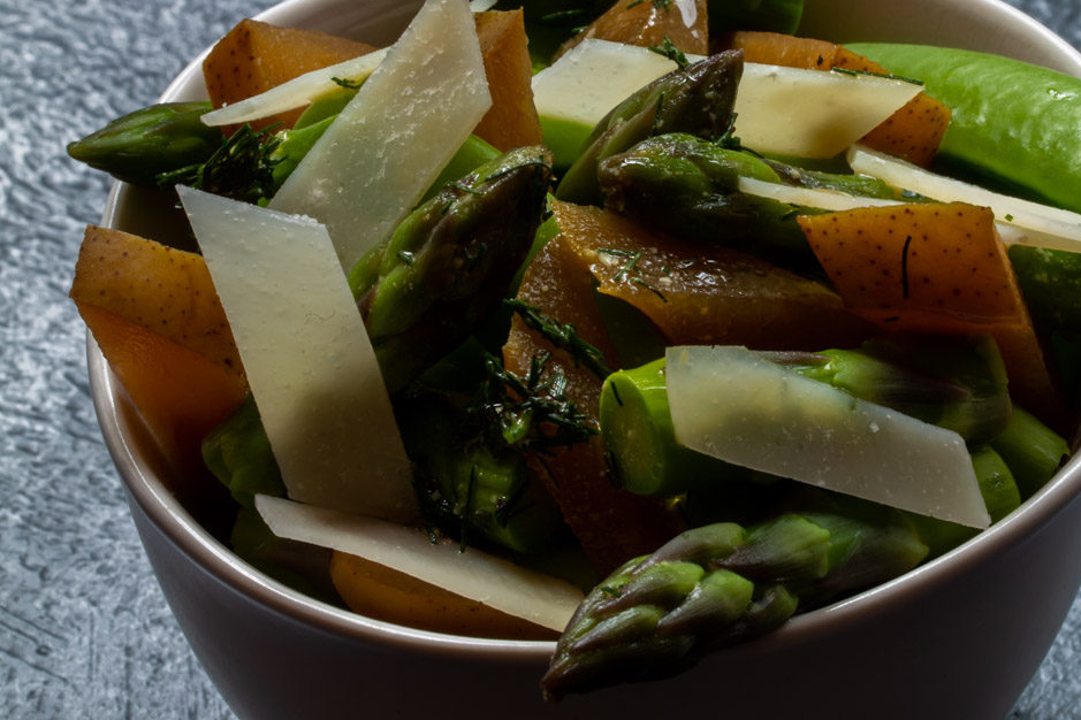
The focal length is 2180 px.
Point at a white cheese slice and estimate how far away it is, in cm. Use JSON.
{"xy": [759, 101], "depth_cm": 27.4}
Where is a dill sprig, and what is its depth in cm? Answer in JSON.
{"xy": [528, 407], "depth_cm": 23.9}
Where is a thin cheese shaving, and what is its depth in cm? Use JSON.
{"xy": [305, 358], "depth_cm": 24.6}
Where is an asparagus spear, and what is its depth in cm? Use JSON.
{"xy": [861, 374], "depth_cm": 23.7}
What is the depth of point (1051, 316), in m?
0.265
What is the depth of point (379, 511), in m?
0.249
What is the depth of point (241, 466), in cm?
25.2
